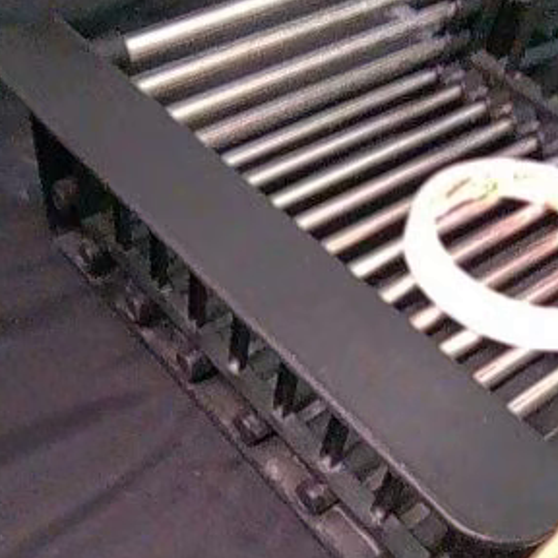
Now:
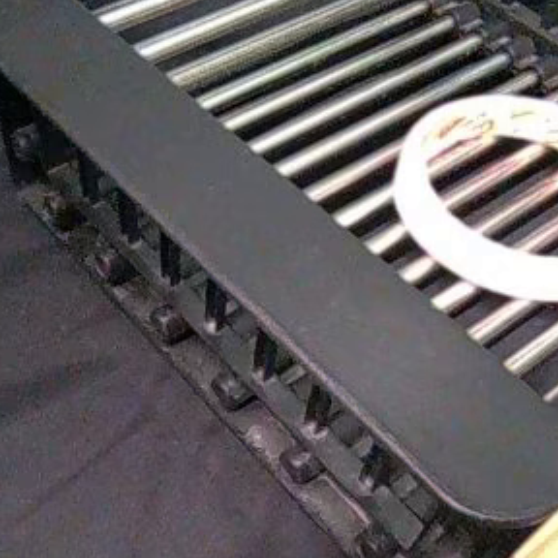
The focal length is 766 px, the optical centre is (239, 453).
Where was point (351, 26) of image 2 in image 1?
[365, 92]
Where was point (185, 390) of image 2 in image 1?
[206, 425]
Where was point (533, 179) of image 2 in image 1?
[534, 236]
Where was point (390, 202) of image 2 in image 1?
[400, 255]
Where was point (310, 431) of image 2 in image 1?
[326, 465]
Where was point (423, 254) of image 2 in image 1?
[430, 304]
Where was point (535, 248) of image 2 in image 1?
[535, 301]
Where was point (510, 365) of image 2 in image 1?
[513, 407]
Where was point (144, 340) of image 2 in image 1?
[169, 378]
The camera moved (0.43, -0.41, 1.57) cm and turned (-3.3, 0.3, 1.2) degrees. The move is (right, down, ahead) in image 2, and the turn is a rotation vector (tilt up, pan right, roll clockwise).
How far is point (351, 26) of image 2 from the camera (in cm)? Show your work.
Match in image 1: (365, 92)
Lens distortion: small
With the camera's turn undone = (365, 92) rotated by (3.3, -0.3, -1.2) degrees = (356, 34)
Shift in y = 34 - 26 = 8 px, too small to triangulate
Depth ~ 33.2 cm
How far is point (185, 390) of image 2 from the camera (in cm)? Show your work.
Match in image 1: (206, 425)
Lens distortion: small
With the camera's turn undone = (206, 425) rotated by (3.3, -0.3, -1.2) degrees = (201, 381)
Shift in x = 201 - 185 = 16 px
Pixels from centre = 201 - 239 = -38 px
Depth = (focal length * move right - pixels from centre * move ahead) / shift = (766 * 0.43 - (-38) * 1.57) / 16 = (329.38 - (-59.66)) / 16 = 389.04 / 16 = 24.3 cm
